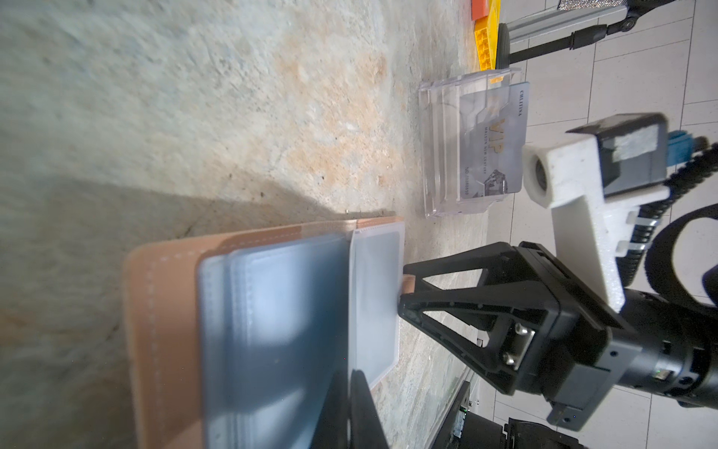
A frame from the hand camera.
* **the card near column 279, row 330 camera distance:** 3 in
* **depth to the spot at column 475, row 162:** 9 in
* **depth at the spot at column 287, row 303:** 3 in
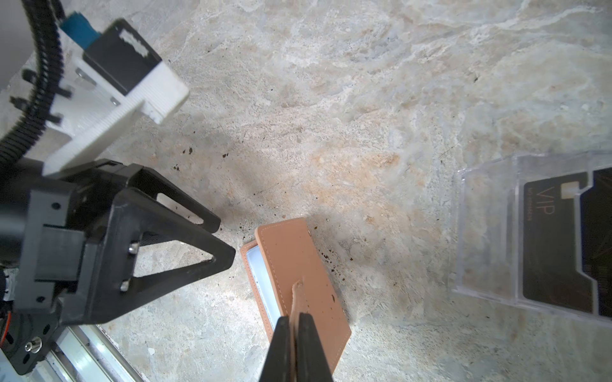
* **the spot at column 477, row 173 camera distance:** 8 in
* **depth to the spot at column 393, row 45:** 10 in
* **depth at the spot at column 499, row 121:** 8 in
